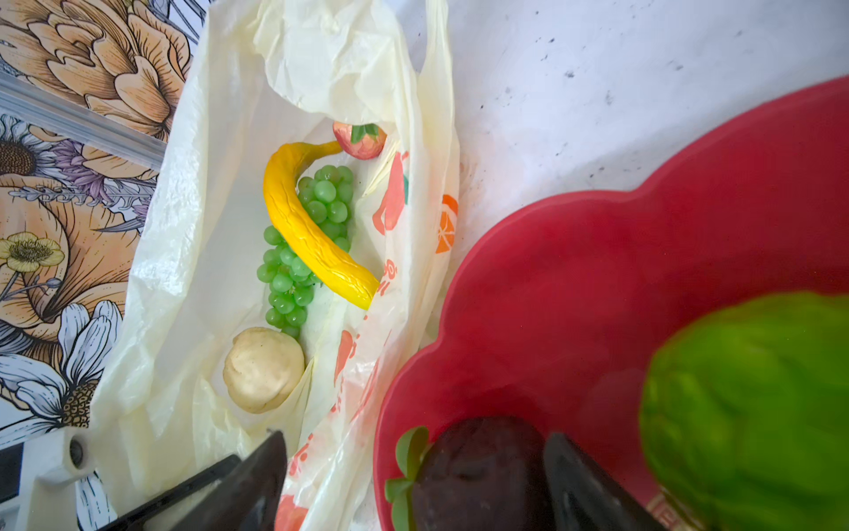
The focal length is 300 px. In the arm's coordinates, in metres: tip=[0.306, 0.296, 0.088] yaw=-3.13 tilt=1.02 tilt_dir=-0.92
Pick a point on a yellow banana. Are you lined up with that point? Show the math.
Yellow banana: at (346, 277)
Spot straight below the gripper: (471, 436)
Error right in the image ≈ -0.113 m
Error up in the image ≈ 0.087 m
Image right, in the arm's axes = (cos(yaw), sin(yaw)) = (cos(-3.13), sin(-3.13)) = (-1.000, -0.012)
Image up, in the arm's axes = (-sin(yaw), cos(yaw)) = (0.012, -1.000)
Move = error right · image right + error up · image up = -0.113 · (-1.000, -0.012) + 0.087 · (0.012, -1.000) = (0.114, -0.086) m
Goal = tip + move = (0.306, 0.296) + (0.114, -0.086) = (0.420, 0.210) m
Distance to move = √(0.114² + (-0.086)²) = 0.143 m
Lined up (within 0.02 m)? 0.143 ≥ 0.02, so no
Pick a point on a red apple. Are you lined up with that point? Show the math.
Red apple: at (367, 148)
Spot straight below the gripper: (471, 436)
Error right in the image ≈ -0.109 m
Error up in the image ≈ 0.200 m
Image right, in the arm's axes = (cos(yaw), sin(yaw)) = (cos(-3.13), sin(-3.13)) = (-1.000, -0.012)
Image up, in the arm's axes = (-sin(yaw), cos(yaw)) = (0.012, -1.000)
Move = error right · image right + error up · image up = -0.109 · (-1.000, -0.012) + 0.200 · (0.012, -1.000) = (0.111, -0.199) m
Goal = tip + move = (0.306, 0.296) + (0.111, -0.199) = (0.417, 0.097) m
Distance to move = √(0.111² + (-0.199)²) = 0.228 m
Lined up (within 0.02 m)? 0.228 ≥ 0.02, so no
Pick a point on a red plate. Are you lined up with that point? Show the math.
Red plate: at (576, 286)
Spot straight below the gripper: (471, 436)
Error right in the image ≈ 0.041 m
Error up in the image ≈ 0.053 m
Image right, in the arm's axes = (cos(yaw), sin(yaw)) = (cos(-3.13), sin(-3.13)) = (-1.000, -0.012)
Image up, in the arm's axes = (-sin(yaw), cos(yaw)) = (0.012, -1.000)
Move = error right · image right + error up · image up = 0.041 · (-1.000, -0.012) + 0.053 · (0.012, -1.000) = (-0.040, -0.053) m
Goal = tip + move = (0.306, 0.296) + (-0.040, -0.053) = (0.266, 0.243) m
Distance to move = √((-0.040)² + (-0.053)²) = 0.066 m
Lined up (within 0.02 m)? 0.066 ≥ 0.02, so no
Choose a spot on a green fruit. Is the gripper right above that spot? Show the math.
Green fruit: at (744, 410)
Spot straight below the gripper: (471, 436)
Error right in the image ≈ 0.077 m
Error up in the image ≈ 0.014 m
Image right, in the arm's axes = (cos(yaw), sin(yaw)) = (cos(-3.13), sin(-3.13)) = (-1.000, -0.012)
Image up, in the arm's axes = (-sin(yaw), cos(yaw)) = (0.012, -1.000)
Move = error right · image right + error up · image up = 0.077 · (-1.000, -0.012) + 0.014 · (0.012, -1.000) = (-0.077, -0.015) m
Goal = tip + move = (0.306, 0.296) + (-0.077, -0.015) = (0.229, 0.281) m
Distance to move = √((-0.077)² + (-0.015)²) = 0.078 m
Lined up (within 0.02 m)? 0.078 ≥ 0.02, so no
